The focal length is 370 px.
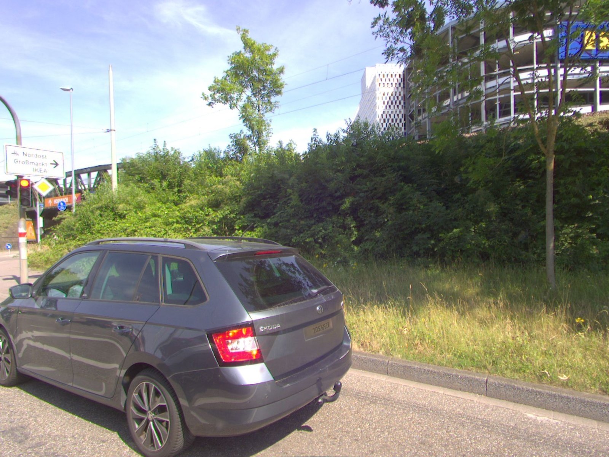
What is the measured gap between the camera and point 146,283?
3.45 metres

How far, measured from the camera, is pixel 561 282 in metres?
7.63

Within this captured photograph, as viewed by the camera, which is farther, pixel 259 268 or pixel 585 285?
pixel 585 285

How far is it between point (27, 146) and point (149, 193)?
8.45 meters

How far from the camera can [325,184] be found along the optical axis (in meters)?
11.3

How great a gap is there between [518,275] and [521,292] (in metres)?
1.78

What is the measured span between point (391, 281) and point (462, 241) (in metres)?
2.62

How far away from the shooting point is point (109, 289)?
3.22 m

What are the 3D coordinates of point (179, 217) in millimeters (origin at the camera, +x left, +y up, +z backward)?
(5541, 476, -16814)

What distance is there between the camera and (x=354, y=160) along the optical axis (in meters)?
13.8

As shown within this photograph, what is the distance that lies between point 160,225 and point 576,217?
13.8 metres

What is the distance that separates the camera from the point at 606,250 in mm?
8028

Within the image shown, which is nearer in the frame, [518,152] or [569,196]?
[569,196]

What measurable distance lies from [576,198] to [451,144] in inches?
228

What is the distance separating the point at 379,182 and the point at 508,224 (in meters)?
3.88

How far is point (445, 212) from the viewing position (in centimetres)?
1045

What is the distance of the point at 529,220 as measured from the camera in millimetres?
9612

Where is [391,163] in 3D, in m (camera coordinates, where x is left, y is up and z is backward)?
(-2.99, 2.12, -12.69)

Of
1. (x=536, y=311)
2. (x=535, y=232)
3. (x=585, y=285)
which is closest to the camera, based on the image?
(x=536, y=311)

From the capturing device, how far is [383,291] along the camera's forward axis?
25.4 feet

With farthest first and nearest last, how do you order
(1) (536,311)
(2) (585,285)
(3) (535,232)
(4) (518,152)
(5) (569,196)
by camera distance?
(4) (518,152) > (5) (569,196) > (3) (535,232) > (2) (585,285) > (1) (536,311)

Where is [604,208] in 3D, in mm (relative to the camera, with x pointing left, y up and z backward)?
(-7688, 481, -9316)

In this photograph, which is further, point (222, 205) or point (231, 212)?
point (222, 205)
